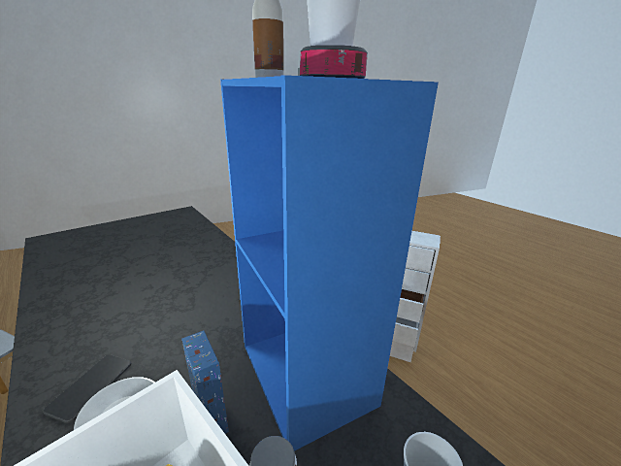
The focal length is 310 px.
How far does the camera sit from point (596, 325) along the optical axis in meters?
2.05

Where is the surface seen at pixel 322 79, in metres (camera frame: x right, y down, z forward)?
(0.013, -0.162, 0.325)

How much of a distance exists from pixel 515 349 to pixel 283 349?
1.72 m

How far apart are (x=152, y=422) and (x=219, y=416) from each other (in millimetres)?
114

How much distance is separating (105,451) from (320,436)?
360 millimetres

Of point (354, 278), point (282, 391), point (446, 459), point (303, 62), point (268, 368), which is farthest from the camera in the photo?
point (268, 368)

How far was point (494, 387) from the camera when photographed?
5.259 feet

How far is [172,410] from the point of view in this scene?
536 mm

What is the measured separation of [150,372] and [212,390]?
0.28m

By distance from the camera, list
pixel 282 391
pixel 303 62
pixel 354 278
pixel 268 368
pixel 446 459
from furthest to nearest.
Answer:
pixel 268 368, pixel 282 391, pixel 446 459, pixel 354 278, pixel 303 62

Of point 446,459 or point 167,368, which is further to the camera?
point 167,368

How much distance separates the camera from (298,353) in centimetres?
47.5

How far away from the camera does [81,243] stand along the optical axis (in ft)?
4.27

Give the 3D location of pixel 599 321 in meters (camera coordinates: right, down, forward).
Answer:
(1.957, 0.602, 2.090)

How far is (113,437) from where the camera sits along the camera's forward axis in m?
0.47

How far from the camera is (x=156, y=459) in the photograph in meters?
0.55

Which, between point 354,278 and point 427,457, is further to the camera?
point 427,457

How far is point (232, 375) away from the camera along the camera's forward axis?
2.370 ft

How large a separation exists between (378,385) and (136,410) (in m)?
0.44

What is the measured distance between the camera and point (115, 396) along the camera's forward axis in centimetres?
65.8

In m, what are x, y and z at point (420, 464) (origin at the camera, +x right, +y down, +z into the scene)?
(0.192, 0.403, 0.538)

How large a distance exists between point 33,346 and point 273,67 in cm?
90.3
